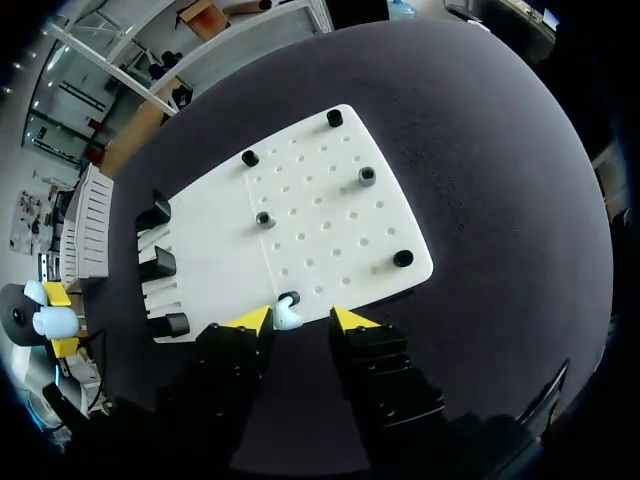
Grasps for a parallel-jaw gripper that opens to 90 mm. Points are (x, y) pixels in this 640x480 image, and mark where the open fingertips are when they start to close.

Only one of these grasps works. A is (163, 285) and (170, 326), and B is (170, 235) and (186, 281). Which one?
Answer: B

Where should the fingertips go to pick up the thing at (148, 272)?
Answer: [[157, 242], [170, 296]]

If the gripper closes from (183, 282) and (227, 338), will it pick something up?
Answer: No

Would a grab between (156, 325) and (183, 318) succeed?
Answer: No

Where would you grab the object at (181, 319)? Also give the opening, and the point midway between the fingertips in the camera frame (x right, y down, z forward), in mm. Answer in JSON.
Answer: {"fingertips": [[184, 292], [191, 352]], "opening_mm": 59, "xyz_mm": [-112, 84, 161]}

